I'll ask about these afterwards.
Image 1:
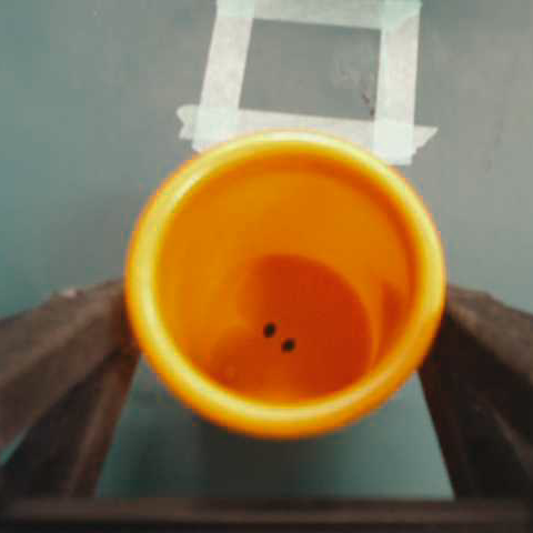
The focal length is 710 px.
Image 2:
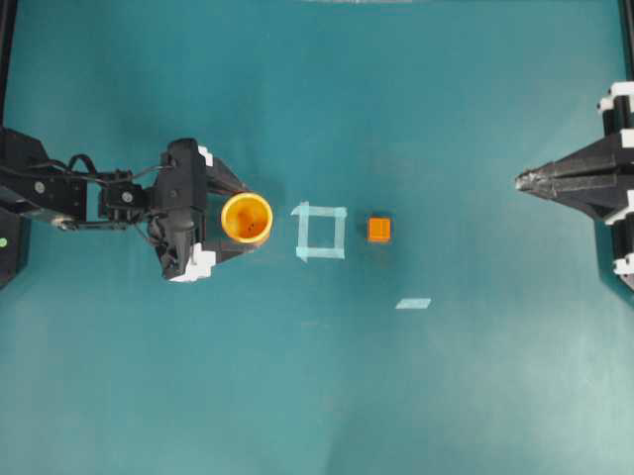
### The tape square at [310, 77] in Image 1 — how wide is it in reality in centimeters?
3.8cm

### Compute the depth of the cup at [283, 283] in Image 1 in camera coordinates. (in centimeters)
15.9cm

